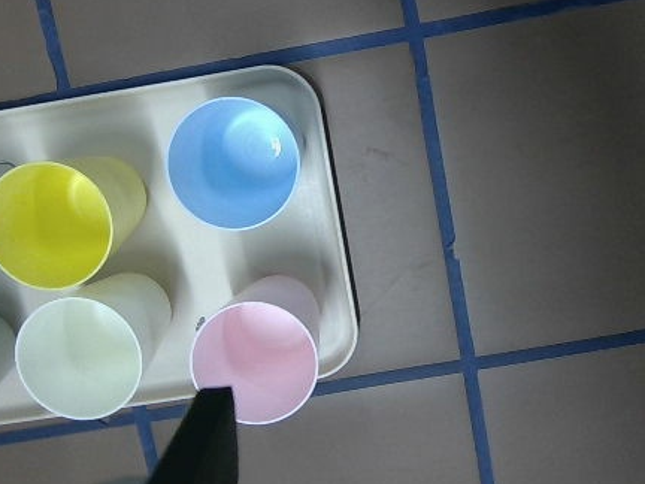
- how far forward must the claw go to be level with the IKEA cup seen at column 233, row 150
(A) 11 cm
(B) 22 cm
(C) 30 cm
(D) 15 cm
- (C)
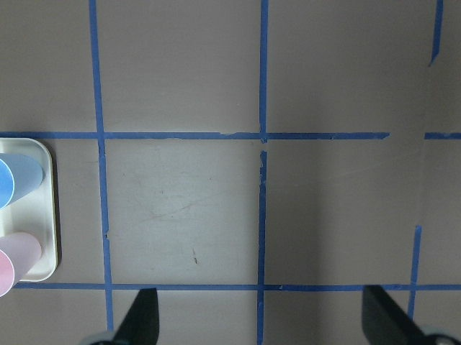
- how far forward must the claw go to be level with the cup seen at column 19, row 248
(A) 6 cm
(B) 30 cm
(C) 13 cm
(D) 65 cm
- (B)
